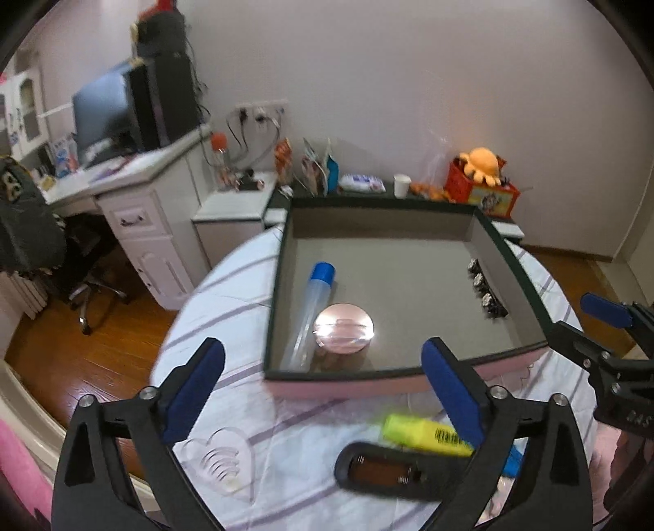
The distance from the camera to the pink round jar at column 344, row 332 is 7 in.
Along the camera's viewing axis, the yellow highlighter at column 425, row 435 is 6 in out.
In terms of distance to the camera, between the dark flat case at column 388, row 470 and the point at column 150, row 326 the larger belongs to the point at column 150, row 326.
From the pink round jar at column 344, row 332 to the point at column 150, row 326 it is 48 in.
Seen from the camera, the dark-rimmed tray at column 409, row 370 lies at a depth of 6 in.
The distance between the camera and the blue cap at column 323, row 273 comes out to 10 in.
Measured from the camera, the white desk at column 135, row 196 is 25 in away.
